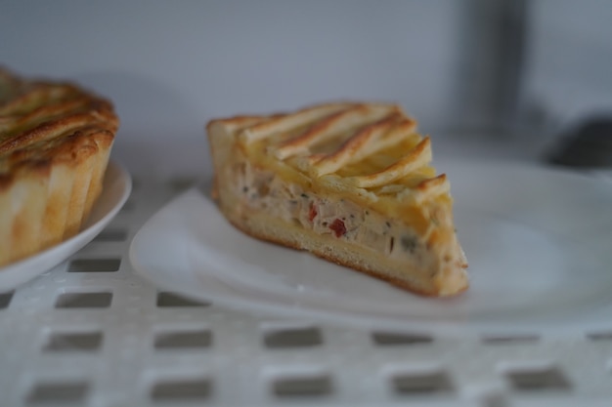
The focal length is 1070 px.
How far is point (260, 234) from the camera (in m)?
0.412
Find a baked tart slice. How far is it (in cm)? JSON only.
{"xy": [342, 191], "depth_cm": 38.4}
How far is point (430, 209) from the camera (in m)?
0.364
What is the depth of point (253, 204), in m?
0.415
